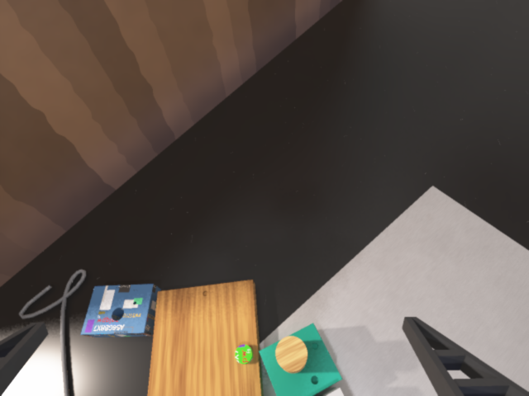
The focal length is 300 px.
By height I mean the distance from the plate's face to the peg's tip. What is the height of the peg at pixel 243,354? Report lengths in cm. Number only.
0.9
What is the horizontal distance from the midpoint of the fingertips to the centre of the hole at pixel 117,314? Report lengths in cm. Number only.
22.6
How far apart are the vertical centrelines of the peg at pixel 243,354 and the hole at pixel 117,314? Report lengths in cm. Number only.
18.0
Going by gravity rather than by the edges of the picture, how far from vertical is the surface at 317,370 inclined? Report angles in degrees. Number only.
90
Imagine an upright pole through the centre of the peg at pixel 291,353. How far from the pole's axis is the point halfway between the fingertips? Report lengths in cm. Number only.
1.8
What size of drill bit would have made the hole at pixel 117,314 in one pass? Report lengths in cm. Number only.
1.7
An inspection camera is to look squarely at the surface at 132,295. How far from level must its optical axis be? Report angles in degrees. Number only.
90
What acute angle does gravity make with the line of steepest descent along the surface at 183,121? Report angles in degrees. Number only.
0
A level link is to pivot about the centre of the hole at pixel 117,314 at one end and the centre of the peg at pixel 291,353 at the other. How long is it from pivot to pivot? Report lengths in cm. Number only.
23.7
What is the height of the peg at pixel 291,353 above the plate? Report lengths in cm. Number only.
4.7
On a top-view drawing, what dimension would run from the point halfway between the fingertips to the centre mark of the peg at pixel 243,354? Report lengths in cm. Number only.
4.6
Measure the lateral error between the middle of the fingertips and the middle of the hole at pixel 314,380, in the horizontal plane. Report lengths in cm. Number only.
3.9
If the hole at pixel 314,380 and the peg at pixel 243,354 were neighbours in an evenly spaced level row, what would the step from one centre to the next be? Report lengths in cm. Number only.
8.5
